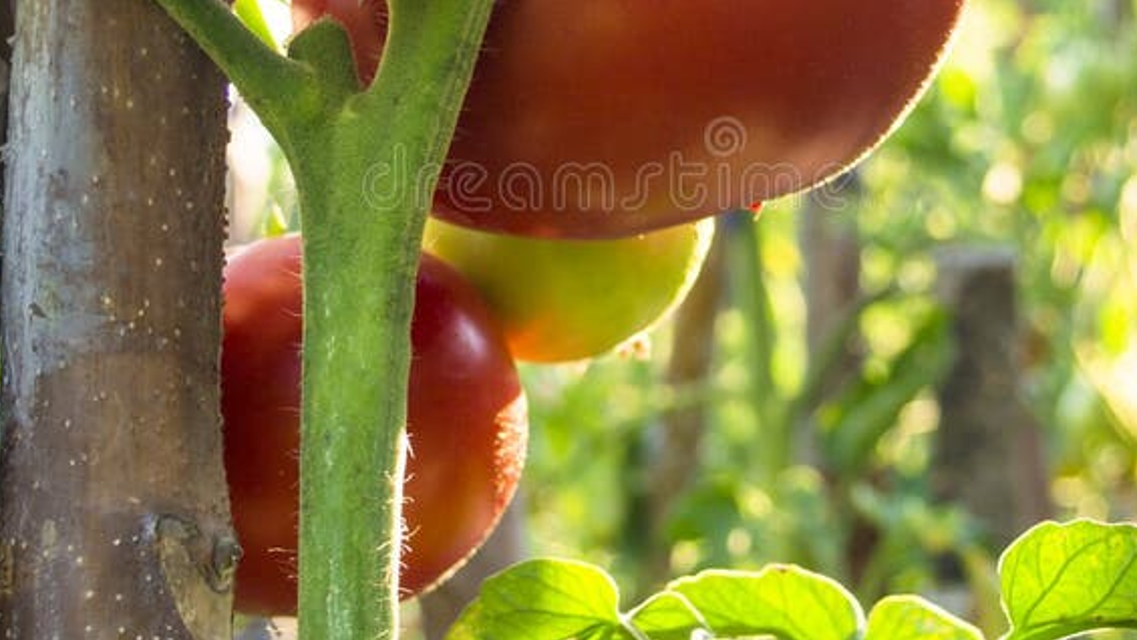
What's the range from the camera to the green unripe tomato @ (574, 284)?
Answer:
21.8 in.
